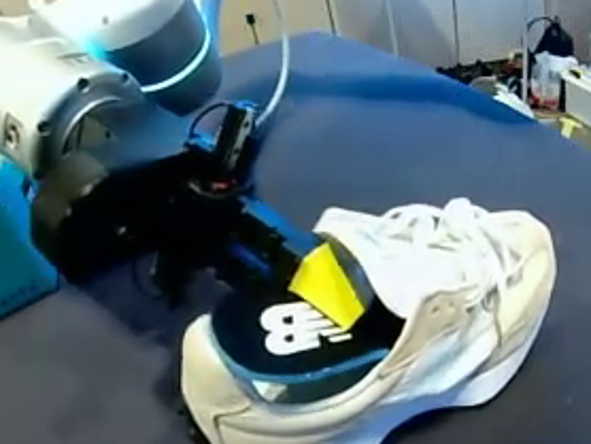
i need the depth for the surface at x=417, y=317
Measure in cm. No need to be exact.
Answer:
20 centimetres.
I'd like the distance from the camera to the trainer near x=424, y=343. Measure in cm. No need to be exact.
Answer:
21 centimetres.
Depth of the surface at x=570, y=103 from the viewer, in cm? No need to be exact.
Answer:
211 centimetres.
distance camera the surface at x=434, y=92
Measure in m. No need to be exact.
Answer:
0.66 metres.
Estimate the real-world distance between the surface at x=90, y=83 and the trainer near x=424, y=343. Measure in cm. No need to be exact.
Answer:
24 centimetres.
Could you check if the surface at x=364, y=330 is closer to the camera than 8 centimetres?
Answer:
No.
